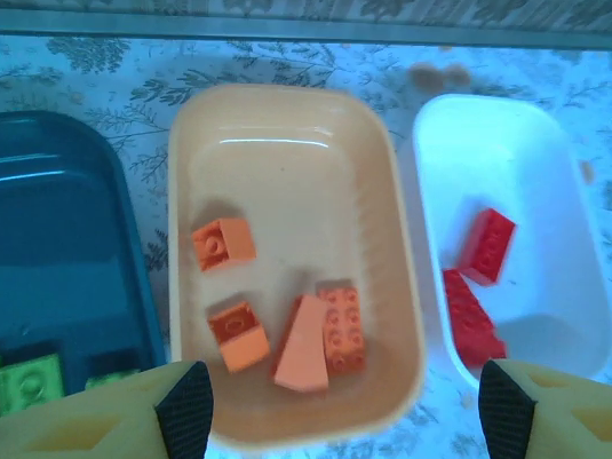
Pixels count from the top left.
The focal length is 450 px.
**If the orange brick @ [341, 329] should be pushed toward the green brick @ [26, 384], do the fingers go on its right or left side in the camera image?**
Right.

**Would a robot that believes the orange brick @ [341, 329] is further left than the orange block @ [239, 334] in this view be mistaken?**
Yes.

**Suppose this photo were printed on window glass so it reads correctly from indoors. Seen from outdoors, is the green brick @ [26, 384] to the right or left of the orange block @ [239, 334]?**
Right.

